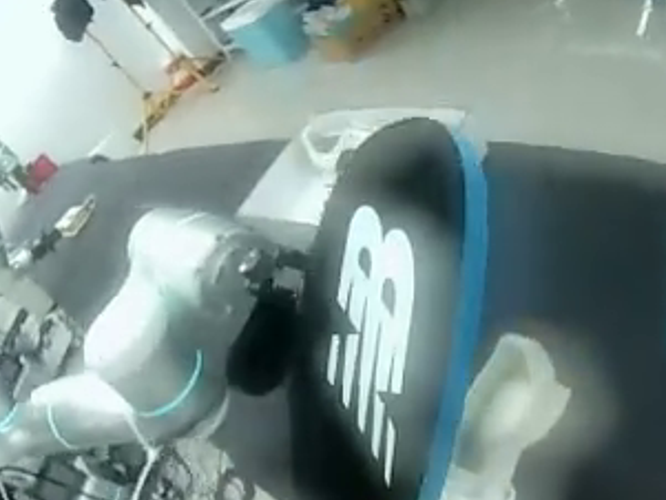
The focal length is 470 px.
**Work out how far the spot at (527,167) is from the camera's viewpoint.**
Somewhere near 72.3 centimeters.

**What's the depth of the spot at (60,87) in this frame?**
Somewhere near 383.3 centimeters.

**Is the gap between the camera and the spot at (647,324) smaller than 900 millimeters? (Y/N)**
Y

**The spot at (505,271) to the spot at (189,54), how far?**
Roughly 507.0 centimeters.

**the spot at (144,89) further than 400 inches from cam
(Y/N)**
N

